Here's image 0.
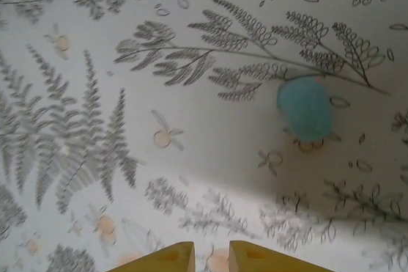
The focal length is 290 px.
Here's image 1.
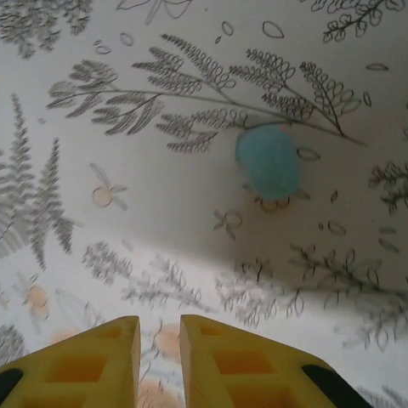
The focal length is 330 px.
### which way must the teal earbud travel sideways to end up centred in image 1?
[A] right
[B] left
B

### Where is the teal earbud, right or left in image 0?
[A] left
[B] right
B

